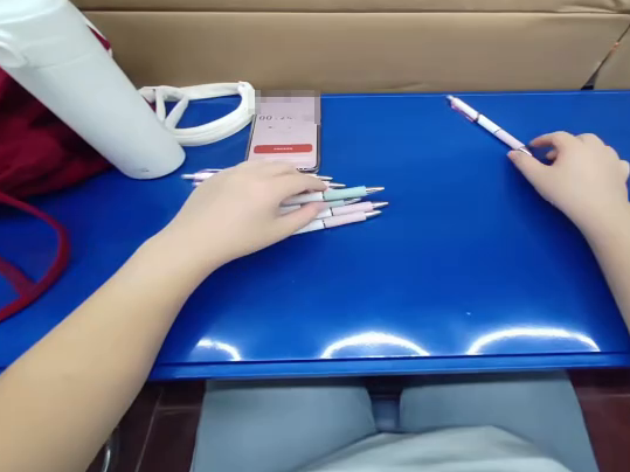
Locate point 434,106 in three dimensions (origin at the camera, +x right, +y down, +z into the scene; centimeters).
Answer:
(14.6, -20.9, 40.9)

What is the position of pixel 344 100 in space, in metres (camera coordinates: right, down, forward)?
(0.036, -0.225, 0.430)

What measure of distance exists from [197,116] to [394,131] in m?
0.263

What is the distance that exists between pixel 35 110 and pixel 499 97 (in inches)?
19.88

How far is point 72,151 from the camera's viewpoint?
0.354 meters

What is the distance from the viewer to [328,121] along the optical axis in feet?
1.381

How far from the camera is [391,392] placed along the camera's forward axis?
568 millimetres

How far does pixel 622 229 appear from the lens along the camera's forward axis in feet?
0.887

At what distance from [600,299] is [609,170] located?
143 mm

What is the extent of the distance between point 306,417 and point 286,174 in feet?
1.190

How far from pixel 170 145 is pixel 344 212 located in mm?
208

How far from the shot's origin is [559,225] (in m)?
0.322

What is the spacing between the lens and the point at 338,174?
1.225ft

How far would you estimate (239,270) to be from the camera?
1.067ft

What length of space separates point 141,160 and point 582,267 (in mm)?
416

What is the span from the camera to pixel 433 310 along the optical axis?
296mm

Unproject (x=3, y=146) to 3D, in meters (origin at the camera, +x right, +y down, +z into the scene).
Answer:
(-0.251, -0.099, 0.314)

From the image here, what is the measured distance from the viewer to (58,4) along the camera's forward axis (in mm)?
219
